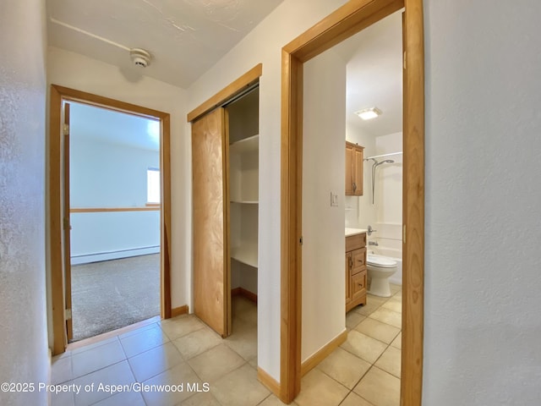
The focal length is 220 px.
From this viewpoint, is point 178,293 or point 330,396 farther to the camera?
point 178,293

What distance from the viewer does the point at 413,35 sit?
2.67ft

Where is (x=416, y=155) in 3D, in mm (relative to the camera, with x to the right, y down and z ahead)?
(535, -175, 813)

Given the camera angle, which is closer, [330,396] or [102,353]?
[330,396]

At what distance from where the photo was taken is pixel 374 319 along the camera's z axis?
7.56 feet

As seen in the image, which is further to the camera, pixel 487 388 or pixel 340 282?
pixel 340 282

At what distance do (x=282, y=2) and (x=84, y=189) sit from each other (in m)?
5.12

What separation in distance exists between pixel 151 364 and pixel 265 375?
87 cm

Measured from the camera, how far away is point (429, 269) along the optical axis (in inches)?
31.3

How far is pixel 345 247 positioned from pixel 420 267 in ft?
4.27

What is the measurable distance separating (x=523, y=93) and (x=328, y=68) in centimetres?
136

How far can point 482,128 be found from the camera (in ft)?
2.31

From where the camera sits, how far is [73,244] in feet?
14.4

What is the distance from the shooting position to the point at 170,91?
7.67 ft

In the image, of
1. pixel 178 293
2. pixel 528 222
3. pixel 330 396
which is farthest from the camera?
pixel 178 293

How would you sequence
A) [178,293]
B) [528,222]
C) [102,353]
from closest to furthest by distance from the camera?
1. [528,222]
2. [102,353]
3. [178,293]

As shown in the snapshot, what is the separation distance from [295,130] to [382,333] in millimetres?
2005

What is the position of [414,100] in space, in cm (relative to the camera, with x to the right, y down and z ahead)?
(53, -38, 82)

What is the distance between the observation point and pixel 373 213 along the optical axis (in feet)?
13.3

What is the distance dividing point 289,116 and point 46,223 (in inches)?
76.5

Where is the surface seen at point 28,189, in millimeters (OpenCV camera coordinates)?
(-885, -48, 810)

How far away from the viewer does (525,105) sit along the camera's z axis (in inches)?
25.4

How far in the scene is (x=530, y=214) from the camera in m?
0.64
